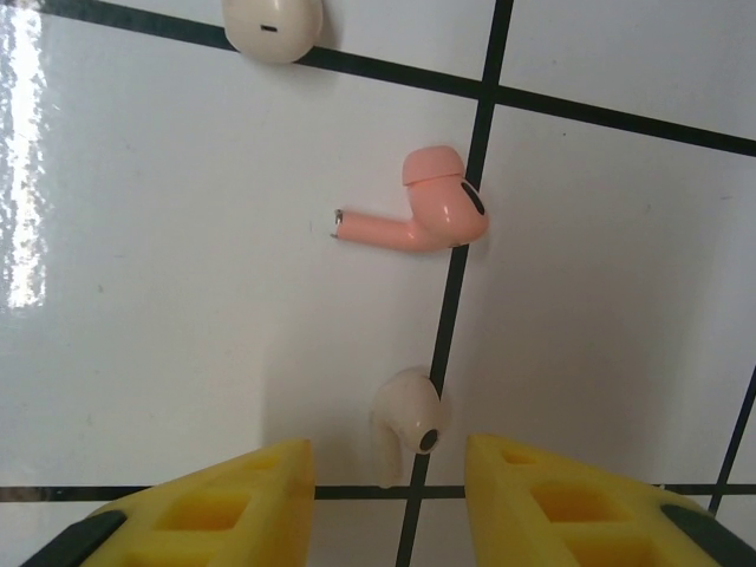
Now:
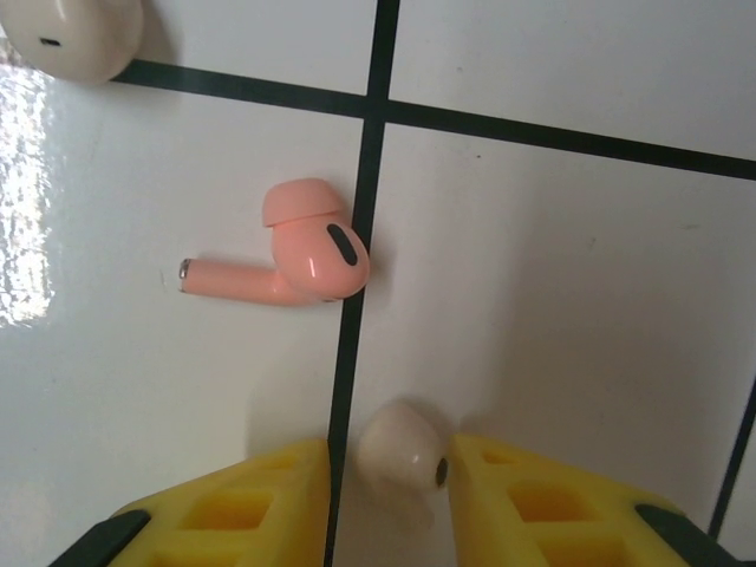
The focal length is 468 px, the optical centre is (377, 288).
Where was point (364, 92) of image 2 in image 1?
[480, 78]
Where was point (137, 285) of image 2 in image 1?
[291, 232]
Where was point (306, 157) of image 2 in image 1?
[432, 130]
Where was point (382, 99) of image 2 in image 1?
[493, 84]
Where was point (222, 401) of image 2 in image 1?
[350, 333]
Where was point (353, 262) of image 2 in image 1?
[482, 212]
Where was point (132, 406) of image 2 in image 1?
[278, 336]
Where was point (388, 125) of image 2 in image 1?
[496, 106]
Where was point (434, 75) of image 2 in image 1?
[534, 66]
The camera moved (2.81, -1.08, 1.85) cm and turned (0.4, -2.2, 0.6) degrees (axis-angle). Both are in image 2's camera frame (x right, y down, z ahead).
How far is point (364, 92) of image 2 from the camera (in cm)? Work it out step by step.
Match in image 1: (480, 78)
Lens distortion: small
Corrected for the turn = (480, 78) rotated by (-0.4, 2.2, -0.6) degrees = (496, 79)
Parallax in x = 496 - 364 = 132 px
Pixels from centre = 496 - 377 = 119 px
Depth = (focal length × move right - pixels from centre × move ahead) / parallax = (468 × 2.81 - 119 × 1.85) / 132 = (1315.08 - 220.15) / 132 = 1094.93 / 132 = 8.3 cm
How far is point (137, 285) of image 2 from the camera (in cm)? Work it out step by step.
Match in image 1: (291, 232)
Lens distortion: small
Corrected for the turn = (291, 232) rotated by (-0.4, 2.2, -0.6) degrees = (309, 236)
Parallax in x = 309 - 137 = 172 px
Pixels from centre = 309 - 377 = -68 px
Depth = (focal length × move right - pixels from centre × move ahead) / parallax = (468 × 2.81 - (-68) × 1.85) / 172 = (1315.08 - (-125.8)) / 172 = 1440.88 / 172 = 8.4 cm
